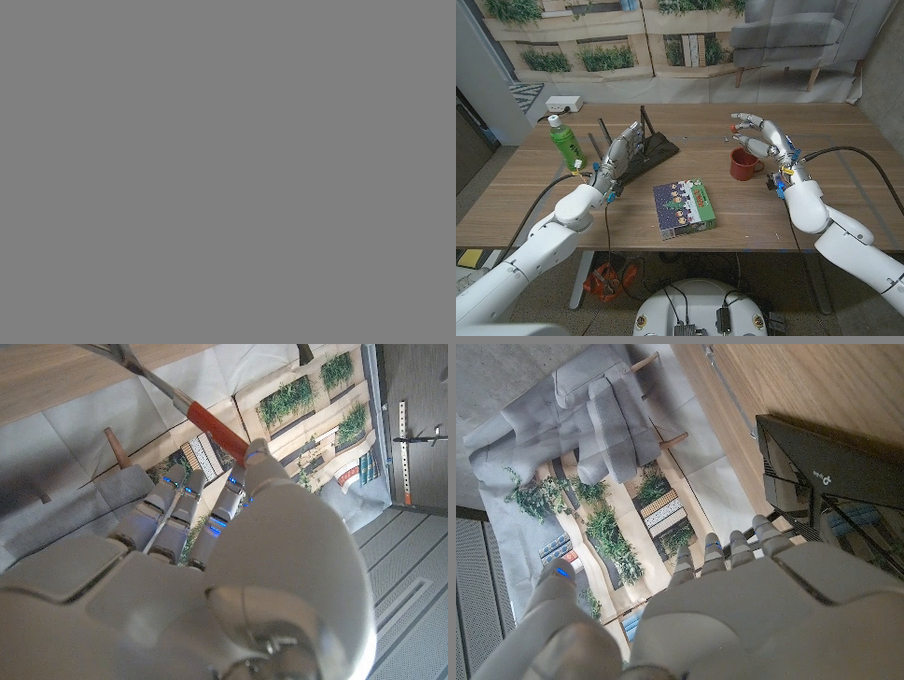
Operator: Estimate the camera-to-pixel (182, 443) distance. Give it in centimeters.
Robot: Depth: 61 cm.
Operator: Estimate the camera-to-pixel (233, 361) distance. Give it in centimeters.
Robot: Depth: 65 cm.
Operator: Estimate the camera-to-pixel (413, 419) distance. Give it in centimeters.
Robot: Depth: 173 cm.
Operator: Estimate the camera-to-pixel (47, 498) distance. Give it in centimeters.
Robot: Depth: 53 cm.
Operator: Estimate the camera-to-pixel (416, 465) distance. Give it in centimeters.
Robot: Depth: 183 cm.
